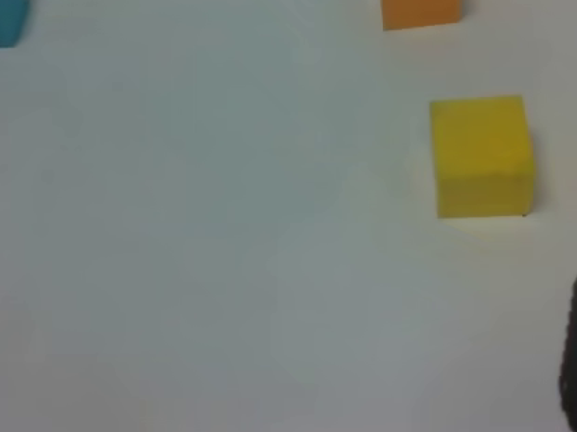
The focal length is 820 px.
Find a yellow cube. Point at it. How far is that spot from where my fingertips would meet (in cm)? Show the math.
Where the fingertips would meet: at (255, 330), depth ≈ 12.0 cm
Yellow cube: at (483, 148), depth ≈ 35.9 cm
Ahead = object depth - fingertip depth = 35.9 - 12.0 = 23.9 cm
Right of the fingertips ≈ 10.8 cm
Down from the fingertips ≈ -1.8 cm
Straight-line distance = sqrt(ahead^2 + right^2 + down^2) = sqrt(23.9^2 + 10.8^2 + (-1.8)^2) = 26.3 cm
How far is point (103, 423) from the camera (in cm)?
35.9
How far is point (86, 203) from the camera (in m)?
0.43
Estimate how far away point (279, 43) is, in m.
0.47
